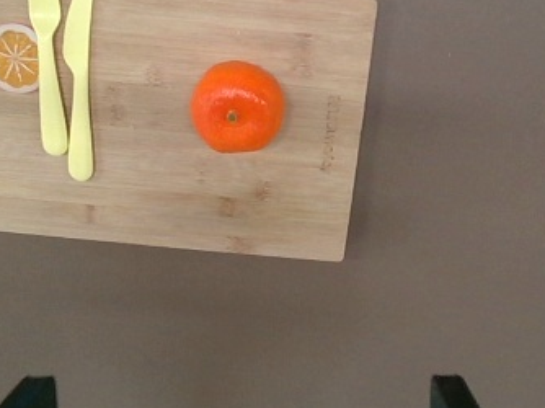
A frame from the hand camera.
The vertical direction in the image that takes the gripper away from the orange @ (x=239, y=102) is down.
The correct sideways move for the gripper to avoid the bamboo board @ (x=162, y=191) is to the right.
Considering only the image's vertical axis, the way the orange @ (x=239, y=102) lies from the bamboo board @ (x=162, y=191) is up.
To line up with the orange @ (x=239, y=102), the gripper should sidestep left.
